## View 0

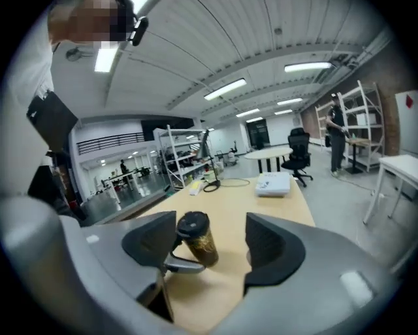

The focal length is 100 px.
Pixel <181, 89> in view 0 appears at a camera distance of 7.1 ft.
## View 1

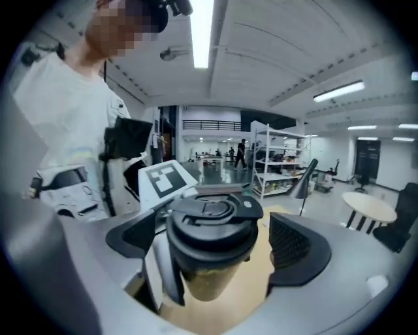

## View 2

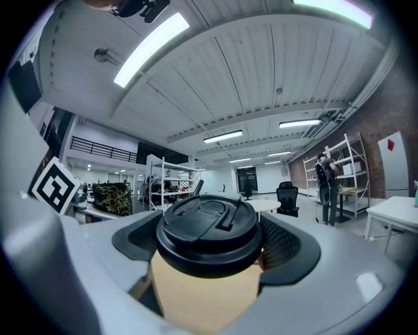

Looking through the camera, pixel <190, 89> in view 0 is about 7.3 ft away.
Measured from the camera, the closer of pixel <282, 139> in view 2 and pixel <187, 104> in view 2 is pixel <187, 104> in view 2.
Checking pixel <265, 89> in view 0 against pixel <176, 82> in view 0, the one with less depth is pixel <176, 82> in view 0.
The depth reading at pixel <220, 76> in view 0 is 5.8 ft.
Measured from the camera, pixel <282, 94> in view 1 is 6.0 ft away.
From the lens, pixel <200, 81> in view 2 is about 4.3 ft away.
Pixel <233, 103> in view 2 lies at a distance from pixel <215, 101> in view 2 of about 1.2 ft.
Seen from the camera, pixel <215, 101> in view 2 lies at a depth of 5.9 ft.
